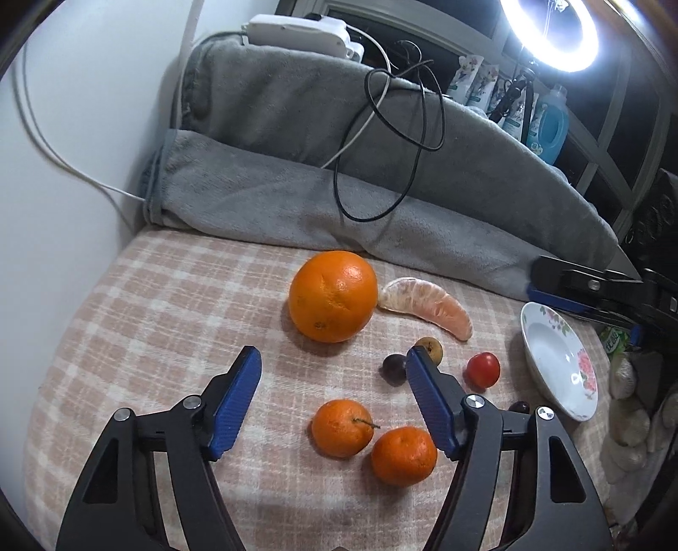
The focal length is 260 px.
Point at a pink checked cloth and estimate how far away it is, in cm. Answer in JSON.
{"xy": [169, 305], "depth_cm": 17.8}
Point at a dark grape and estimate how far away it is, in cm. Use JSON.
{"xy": [393, 368], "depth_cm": 18.2}
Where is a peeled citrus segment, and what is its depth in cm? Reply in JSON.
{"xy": [426, 305], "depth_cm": 24.4}
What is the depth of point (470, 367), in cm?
19.9
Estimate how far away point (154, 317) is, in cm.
16.6
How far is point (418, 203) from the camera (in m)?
0.284
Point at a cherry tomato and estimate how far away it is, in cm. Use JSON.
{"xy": [483, 370], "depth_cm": 18.9}
